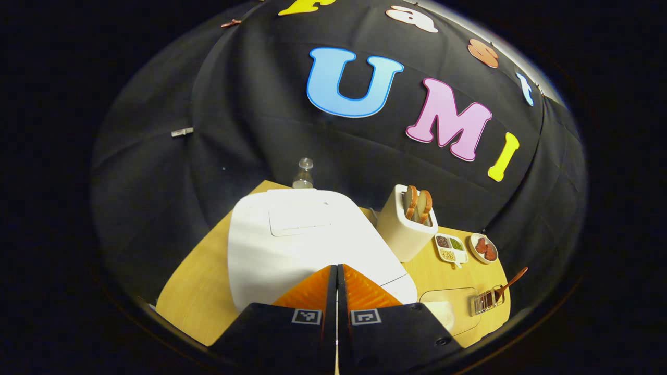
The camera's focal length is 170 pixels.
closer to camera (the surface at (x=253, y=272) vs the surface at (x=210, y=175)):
surface at (x=253, y=272)
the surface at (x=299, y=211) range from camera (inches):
10.5
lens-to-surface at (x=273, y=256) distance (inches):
7.2
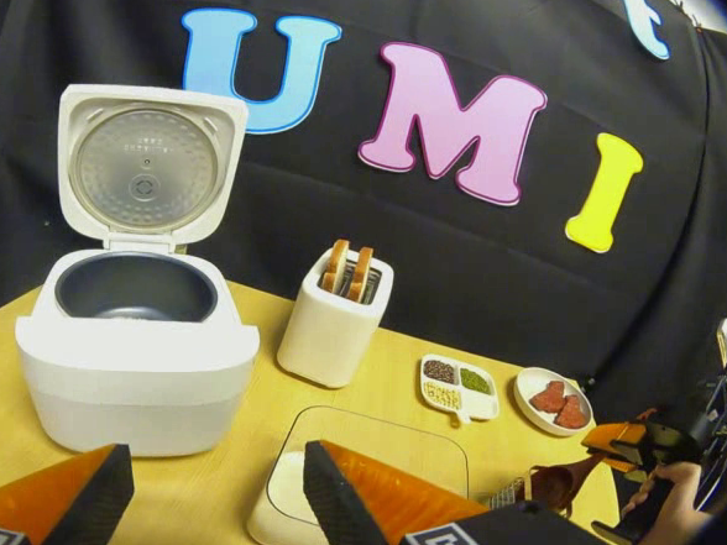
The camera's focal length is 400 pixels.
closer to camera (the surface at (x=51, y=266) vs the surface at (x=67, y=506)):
surface at (x=67, y=506)
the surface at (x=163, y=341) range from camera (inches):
11.5
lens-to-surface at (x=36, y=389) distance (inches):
9.5
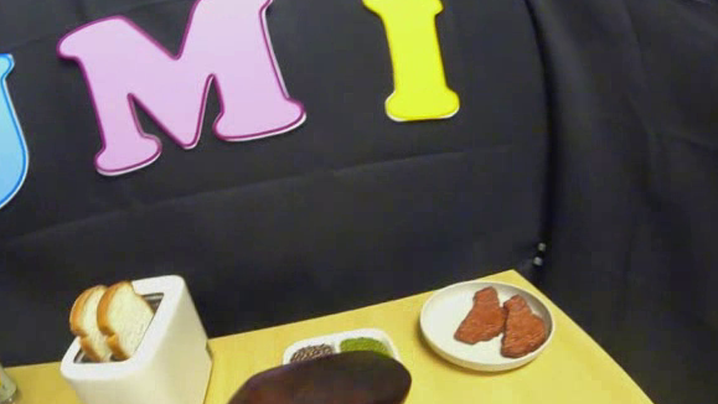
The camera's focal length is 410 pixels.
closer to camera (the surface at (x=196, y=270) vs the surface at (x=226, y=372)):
surface at (x=226, y=372)
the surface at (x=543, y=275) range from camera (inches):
37.7
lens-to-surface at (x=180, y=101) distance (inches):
22.4
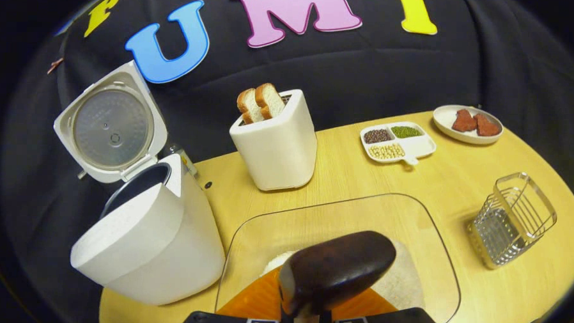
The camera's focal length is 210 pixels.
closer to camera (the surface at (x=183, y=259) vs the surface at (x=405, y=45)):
surface at (x=183, y=259)
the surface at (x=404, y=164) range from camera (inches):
14.0
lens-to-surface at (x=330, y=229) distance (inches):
11.3
